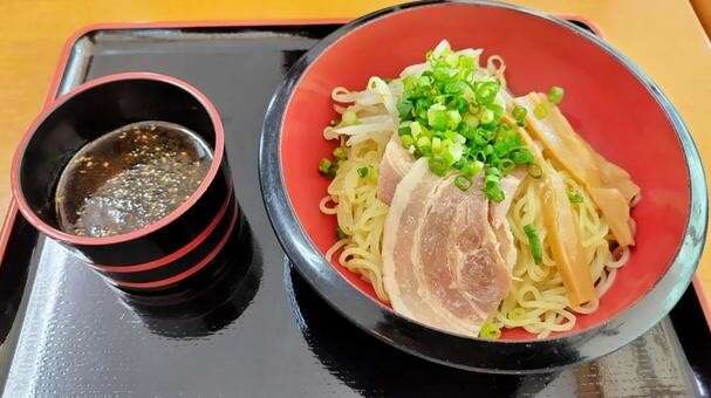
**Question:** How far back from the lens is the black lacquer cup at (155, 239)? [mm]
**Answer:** Maybe 364 mm.

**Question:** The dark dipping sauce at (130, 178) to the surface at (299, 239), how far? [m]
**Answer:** Just about 0.082 m.

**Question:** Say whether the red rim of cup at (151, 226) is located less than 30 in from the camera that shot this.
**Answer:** yes

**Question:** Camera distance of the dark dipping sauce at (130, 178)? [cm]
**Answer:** The dark dipping sauce at (130, 178) sits about 39.4 cm away.

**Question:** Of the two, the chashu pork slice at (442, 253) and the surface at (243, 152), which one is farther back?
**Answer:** That's the surface at (243, 152).

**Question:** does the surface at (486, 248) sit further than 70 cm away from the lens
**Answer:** no

